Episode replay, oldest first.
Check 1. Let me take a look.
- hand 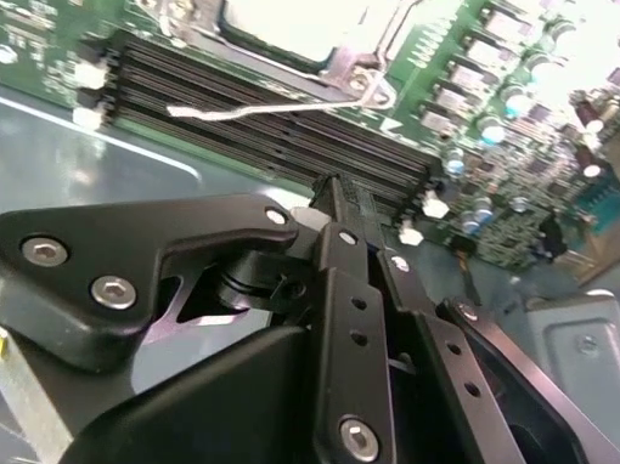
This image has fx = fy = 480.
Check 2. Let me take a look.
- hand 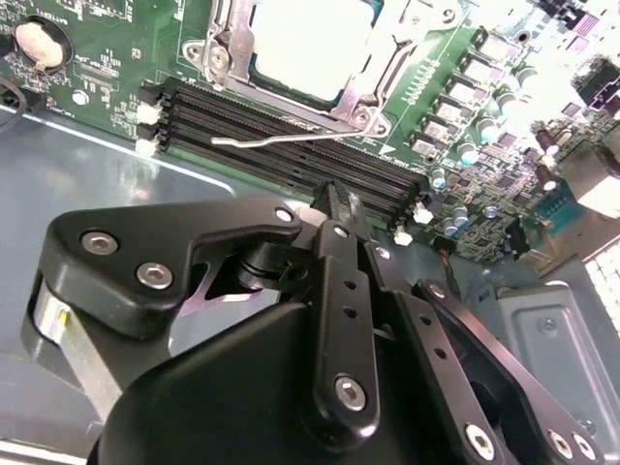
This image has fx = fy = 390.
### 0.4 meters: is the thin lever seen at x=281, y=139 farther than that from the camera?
no

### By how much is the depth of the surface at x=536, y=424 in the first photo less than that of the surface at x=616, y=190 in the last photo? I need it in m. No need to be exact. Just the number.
0.07

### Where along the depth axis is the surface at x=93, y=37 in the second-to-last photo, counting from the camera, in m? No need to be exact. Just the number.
0.19

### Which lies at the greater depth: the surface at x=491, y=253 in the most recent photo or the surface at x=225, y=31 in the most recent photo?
surface at x=491, y=253 in the most recent photo

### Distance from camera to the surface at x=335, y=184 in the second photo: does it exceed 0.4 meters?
no

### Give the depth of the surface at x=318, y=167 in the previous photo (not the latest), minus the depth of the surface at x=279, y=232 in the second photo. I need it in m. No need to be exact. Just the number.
0.11

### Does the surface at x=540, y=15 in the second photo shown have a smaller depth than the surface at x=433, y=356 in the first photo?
no

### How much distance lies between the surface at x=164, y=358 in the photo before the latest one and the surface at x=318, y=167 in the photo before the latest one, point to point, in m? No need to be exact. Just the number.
0.11

